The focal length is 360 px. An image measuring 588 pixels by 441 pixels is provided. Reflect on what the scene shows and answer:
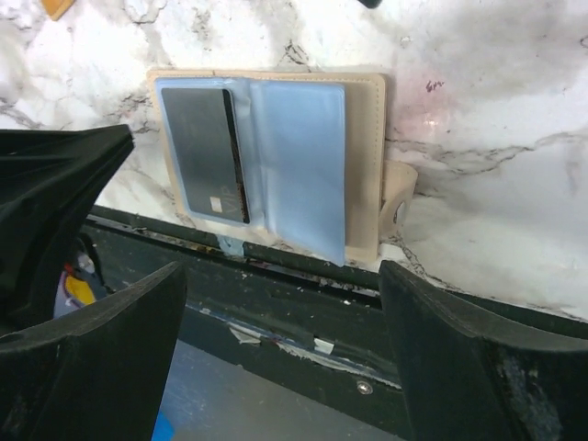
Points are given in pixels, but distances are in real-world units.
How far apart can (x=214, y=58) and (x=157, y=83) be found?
4.6cm

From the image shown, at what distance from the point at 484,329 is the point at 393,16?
0.131 metres

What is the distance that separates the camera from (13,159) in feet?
0.615

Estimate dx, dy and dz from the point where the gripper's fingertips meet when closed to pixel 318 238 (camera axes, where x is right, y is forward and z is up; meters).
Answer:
(0.019, 0.065, 0.010)

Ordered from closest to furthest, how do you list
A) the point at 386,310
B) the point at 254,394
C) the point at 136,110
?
1. the point at 386,310
2. the point at 136,110
3. the point at 254,394

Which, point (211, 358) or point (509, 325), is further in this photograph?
point (211, 358)

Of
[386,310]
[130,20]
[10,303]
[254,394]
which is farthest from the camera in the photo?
[254,394]

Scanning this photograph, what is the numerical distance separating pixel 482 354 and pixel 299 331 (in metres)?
0.229

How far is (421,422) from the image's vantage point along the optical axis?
103 millimetres

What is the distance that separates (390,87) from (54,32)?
0.846 feet

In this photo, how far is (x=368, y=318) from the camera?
0.241 metres

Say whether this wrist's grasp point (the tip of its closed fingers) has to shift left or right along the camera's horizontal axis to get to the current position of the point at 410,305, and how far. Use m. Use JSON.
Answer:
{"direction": "right", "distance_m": 0.041}

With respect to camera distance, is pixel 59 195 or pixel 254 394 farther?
pixel 254 394

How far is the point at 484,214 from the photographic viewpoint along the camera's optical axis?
0.554 feet

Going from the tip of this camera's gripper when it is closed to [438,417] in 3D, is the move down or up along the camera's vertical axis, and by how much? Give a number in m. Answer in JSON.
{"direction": "down", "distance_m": 0.029}

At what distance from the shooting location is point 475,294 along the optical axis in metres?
0.190

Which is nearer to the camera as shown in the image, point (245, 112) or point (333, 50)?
point (333, 50)

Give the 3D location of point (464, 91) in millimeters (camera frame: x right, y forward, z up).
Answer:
(70, 149, 55)

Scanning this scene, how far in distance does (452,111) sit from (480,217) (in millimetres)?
52

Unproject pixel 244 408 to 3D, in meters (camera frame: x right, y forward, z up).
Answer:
(-0.057, 0.397, -0.206)

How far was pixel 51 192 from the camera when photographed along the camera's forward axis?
18.2cm

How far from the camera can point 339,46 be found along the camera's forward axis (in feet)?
0.546

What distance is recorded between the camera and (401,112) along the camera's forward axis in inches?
6.56

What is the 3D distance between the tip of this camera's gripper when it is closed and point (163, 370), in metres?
0.057

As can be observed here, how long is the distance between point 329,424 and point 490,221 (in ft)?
0.812

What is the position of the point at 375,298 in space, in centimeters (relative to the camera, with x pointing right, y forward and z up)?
(5.2, 23.8, -5.0)

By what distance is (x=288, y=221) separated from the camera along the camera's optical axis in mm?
226
